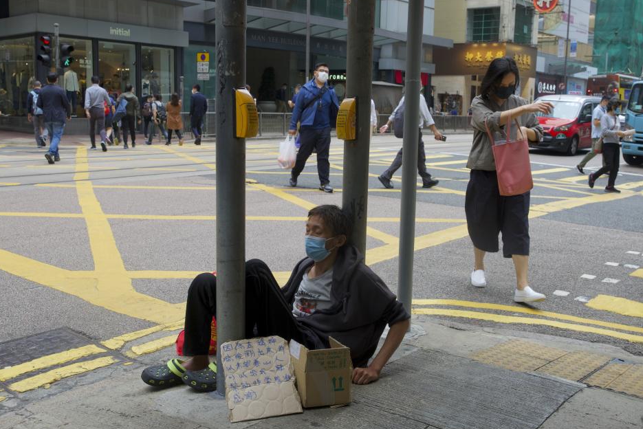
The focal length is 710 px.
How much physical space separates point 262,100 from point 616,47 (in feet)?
138

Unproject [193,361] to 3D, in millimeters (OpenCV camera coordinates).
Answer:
(-627, 720, 3494)

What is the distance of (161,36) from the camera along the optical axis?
89.9ft

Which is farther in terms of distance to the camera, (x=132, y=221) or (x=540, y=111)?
(x=132, y=221)

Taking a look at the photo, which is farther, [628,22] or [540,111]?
[628,22]

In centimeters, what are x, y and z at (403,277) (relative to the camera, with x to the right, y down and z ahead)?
(49, 38, 426)

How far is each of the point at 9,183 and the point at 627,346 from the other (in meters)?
9.51

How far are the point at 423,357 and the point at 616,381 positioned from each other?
98 centimetres

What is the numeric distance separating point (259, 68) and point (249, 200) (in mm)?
30416

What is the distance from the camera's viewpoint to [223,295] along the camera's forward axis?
3205 millimetres

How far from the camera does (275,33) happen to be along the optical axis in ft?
111

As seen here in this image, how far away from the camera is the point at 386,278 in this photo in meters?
5.90

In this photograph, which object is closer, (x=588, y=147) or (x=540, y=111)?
(x=540, y=111)

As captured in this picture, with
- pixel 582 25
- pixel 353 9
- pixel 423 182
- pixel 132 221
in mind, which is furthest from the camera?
pixel 582 25

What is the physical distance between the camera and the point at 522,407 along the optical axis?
3.16 metres

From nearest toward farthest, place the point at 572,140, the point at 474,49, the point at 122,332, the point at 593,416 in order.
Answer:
1. the point at 593,416
2. the point at 122,332
3. the point at 572,140
4. the point at 474,49

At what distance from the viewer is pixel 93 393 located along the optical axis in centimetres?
345

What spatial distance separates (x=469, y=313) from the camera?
16.7 ft

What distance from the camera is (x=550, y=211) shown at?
9495mm

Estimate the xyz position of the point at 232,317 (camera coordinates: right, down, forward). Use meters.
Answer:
(-0.40, 0.47, 3.22)

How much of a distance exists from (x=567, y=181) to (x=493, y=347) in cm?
1028

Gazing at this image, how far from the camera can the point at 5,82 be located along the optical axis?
26.6 meters

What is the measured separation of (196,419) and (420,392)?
40.7 inches
